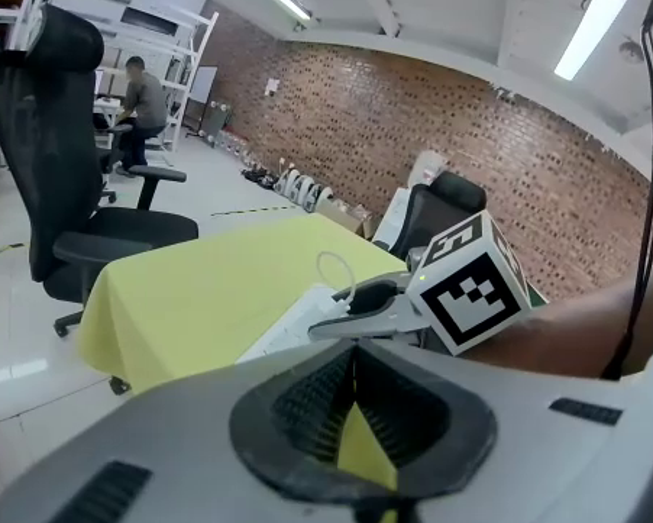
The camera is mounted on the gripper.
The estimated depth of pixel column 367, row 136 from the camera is 8 ft.
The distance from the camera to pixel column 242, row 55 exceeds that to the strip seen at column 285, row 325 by 10 ft.
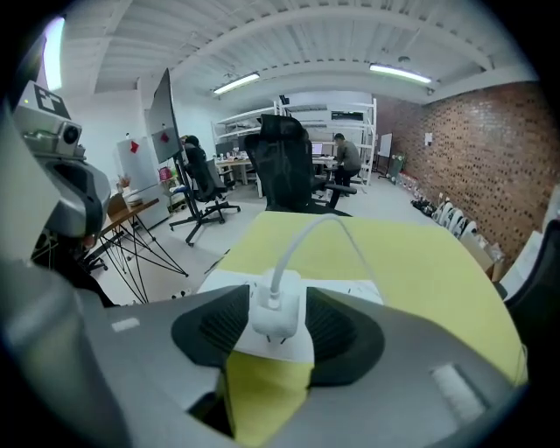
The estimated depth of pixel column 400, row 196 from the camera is 8 ft.
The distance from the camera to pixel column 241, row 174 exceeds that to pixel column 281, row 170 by 9 ft.
